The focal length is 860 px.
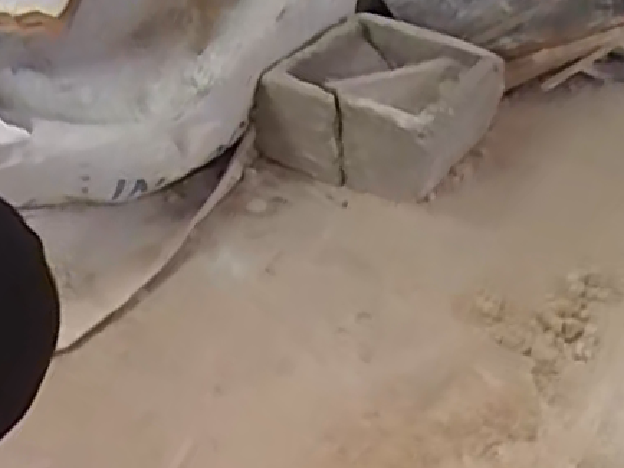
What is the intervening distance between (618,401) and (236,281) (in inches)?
13.53

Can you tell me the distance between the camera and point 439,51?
3.076ft

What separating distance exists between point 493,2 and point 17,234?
800 mm

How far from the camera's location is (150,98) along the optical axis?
0.877 meters

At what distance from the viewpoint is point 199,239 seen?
0.821 m

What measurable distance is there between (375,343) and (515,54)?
0.440m

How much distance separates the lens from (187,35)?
0.954m

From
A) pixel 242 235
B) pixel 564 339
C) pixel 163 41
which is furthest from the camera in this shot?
pixel 163 41

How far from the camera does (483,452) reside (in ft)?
2.168

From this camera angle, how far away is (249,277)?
799 mm

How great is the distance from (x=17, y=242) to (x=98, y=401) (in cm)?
41.3

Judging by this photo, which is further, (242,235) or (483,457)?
(242,235)

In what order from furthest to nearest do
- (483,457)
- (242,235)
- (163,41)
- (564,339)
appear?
(163,41) → (242,235) → (564,339) → (483,457)

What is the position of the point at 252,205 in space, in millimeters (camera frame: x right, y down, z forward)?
(-60, -29, 871)

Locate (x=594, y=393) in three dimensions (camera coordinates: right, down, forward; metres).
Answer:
(0.225, 0.127, 0.683)

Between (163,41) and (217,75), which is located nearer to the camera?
(217,75)

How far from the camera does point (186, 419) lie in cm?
68.7

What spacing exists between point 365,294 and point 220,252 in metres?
0.143

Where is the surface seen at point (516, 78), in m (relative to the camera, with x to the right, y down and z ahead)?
(0.244, -0.185, 1.020)

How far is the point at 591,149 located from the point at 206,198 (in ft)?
1.427

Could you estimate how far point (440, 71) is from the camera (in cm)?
91.5

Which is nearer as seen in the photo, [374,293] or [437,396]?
[437,396]

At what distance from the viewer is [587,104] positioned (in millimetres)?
1017
